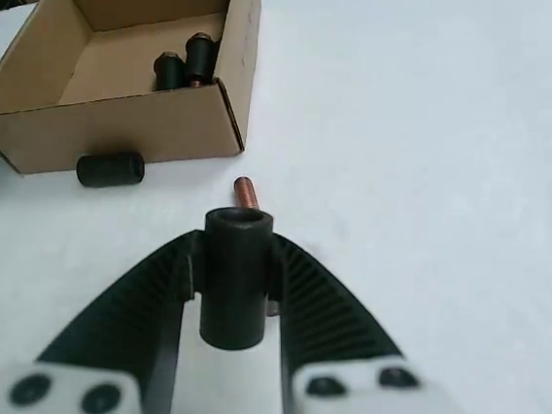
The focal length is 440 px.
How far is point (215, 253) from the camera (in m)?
0.125
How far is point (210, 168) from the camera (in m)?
0.250
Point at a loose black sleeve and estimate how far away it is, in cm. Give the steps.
Position in the image: (111, 169)
Edge pixels: (76, 172), (144, 166)
Apparent size = sqrt((144 - 76)^2 + (172 - 166)^2) = 68 px
Actual size ≈ 3.8 cm
Distance = focal length * actual size / apparent size = 440 * 3.8 / 68 = 24.6 cm
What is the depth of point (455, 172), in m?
0.213
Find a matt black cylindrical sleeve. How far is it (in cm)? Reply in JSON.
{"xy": [234, 279], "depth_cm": 12.4}
